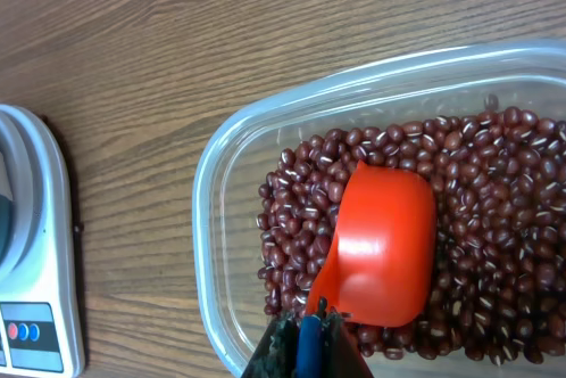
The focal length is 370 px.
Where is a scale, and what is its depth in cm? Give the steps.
Pixel: (19, 330)
Opposite edges: (21, 108), (21, 375)
Apparent size = 375 − 108 = 267 px
True size ≈ 21.2 cm
Depth = focal length × true size / apparent size = 370 × 21.2 / 267 = 29.4 cm
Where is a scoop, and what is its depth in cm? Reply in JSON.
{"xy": [391, 191], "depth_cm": 13.7}
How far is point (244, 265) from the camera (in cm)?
22.7
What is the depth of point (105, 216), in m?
0.28
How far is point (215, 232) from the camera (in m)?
0.15
